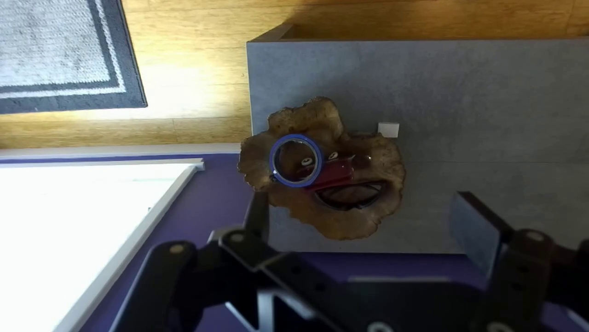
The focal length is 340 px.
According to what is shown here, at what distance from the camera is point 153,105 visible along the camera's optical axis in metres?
1.478

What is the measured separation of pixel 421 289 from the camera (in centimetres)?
9.4

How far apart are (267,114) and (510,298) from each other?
1.902 feet

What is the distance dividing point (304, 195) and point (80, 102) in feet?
4.347

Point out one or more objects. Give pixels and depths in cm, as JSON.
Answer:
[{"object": "shallow brown wooden bowl", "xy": [340, 227], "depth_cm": 66.6}]

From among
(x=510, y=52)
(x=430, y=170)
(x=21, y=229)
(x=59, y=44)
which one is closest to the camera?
(x=510, y=52)

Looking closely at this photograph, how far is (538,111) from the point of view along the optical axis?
0.606m

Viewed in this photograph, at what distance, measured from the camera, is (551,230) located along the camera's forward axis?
2.324ft

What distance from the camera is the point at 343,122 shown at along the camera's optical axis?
0.593m

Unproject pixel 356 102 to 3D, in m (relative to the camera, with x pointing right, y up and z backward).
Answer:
(0.113, 0.120, -0.619)

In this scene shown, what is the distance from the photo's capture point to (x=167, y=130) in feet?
5.018

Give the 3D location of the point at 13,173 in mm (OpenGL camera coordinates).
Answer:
(-1228, -25, -1473)

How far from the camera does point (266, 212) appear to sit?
0.457 ft

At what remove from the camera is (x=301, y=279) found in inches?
3.45

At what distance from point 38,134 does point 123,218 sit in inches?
32.94

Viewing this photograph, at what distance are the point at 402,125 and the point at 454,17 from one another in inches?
34.90

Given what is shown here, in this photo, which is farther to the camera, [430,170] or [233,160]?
[233,160]

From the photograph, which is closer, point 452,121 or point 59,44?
point 452,121
